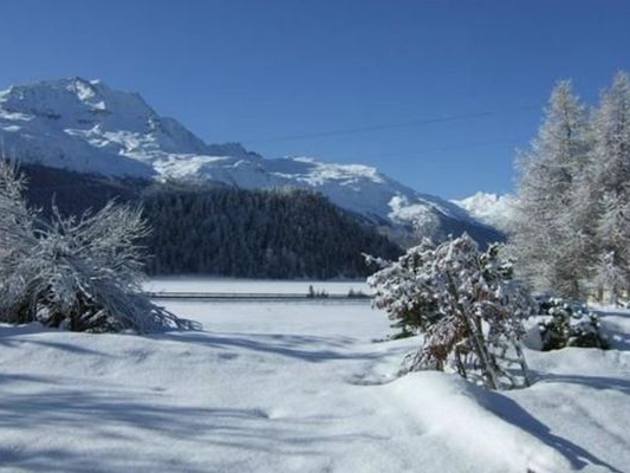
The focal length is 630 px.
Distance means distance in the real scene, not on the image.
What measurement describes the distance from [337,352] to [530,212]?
15.9m

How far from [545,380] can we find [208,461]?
13.9ft

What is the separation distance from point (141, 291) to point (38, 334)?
3.53 m

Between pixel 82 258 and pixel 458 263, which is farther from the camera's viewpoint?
pixel 82 258

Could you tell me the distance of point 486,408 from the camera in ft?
15.7

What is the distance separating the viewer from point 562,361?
8057mm

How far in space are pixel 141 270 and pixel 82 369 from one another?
5119 millimetres

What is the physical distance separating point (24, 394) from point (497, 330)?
187 inches

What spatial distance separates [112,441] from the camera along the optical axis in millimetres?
4056

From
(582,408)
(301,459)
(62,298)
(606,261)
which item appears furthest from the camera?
(606,261)

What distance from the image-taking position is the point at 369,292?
43851 mm

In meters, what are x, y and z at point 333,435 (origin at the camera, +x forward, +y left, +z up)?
(4.41, -0.13, -1.40)

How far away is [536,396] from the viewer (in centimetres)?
569

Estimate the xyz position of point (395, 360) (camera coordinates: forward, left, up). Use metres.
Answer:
(7.88, -1.01, -1.56)

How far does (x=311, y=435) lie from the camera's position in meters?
4.40

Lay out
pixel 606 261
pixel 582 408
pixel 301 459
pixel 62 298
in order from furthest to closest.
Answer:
pixel 606 261 → pixel 62 298 → pixel 582 408 → pixel 301 459

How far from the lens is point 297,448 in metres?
4.15

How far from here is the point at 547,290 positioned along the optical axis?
21.6 meters

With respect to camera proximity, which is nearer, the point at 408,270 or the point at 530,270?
the point at 408,270

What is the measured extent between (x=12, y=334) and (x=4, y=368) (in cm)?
170

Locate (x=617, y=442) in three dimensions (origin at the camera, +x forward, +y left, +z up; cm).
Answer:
(486, -236, -161)

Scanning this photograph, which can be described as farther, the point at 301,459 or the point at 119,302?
the point at 119,302

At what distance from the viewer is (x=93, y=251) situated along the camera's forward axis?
10368mm
